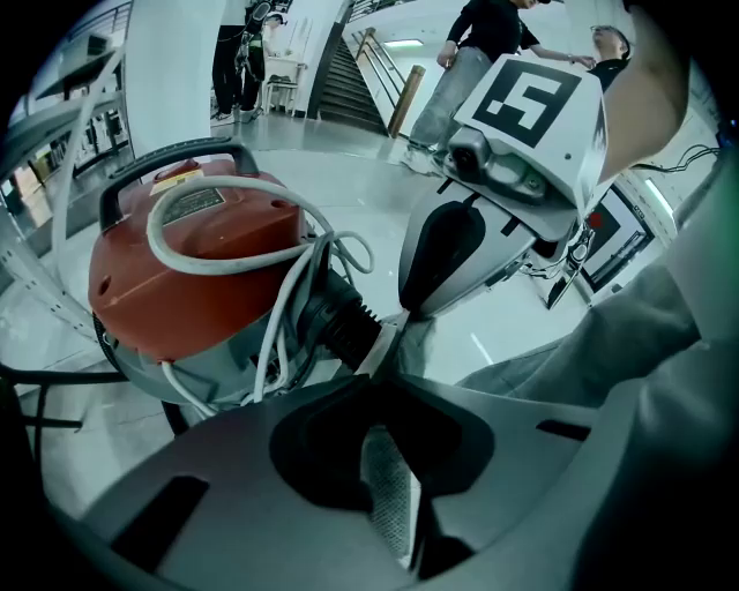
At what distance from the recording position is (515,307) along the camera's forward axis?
3.500 feet

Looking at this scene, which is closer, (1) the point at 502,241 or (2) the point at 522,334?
(1) the point at 502,241

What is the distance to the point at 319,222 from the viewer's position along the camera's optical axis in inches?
5.67

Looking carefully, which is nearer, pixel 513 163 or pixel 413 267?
pixel 513 163

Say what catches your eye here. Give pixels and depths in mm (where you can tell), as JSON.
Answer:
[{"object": "black ribbed connector", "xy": [343, 318], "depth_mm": 139}, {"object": "white cord", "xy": [213, 267]}]

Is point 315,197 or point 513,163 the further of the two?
point 315,197

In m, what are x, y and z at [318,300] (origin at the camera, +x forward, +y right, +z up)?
(0.132, -0.042, -0.006)

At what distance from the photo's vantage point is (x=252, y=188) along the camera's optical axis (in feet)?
0.290

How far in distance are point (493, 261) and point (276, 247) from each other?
14.2cm

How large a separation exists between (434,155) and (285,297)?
155.6cm

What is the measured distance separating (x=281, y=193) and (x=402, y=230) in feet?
3.317

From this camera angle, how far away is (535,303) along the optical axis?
1262 mm

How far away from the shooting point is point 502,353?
2.537 feet

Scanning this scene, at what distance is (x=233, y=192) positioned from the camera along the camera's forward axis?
0.104 meters

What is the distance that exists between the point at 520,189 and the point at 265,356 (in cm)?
21.0

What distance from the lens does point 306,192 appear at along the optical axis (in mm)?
773

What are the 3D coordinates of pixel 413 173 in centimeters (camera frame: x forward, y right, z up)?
(98.4, 26.8, 77.1)

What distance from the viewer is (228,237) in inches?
3.02
